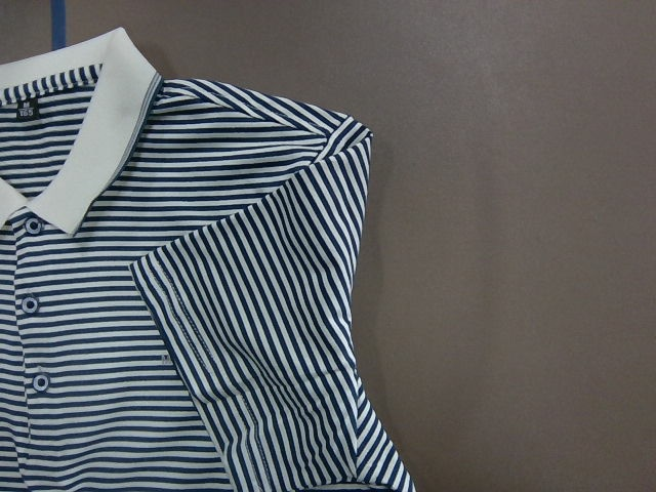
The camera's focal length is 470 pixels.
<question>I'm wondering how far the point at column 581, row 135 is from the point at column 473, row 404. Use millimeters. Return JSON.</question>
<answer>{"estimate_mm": 167}</answer>
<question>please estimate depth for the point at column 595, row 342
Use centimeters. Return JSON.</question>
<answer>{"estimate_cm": 26.7}</answer>
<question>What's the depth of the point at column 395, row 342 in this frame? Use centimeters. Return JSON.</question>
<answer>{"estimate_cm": 28.0}</answer>
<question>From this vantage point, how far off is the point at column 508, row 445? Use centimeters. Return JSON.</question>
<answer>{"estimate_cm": 27.0}</answer>
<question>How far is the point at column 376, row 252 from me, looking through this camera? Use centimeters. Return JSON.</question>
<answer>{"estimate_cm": 28.4}</answer>
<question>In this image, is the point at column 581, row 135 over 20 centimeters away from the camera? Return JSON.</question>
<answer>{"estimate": true}</answer>
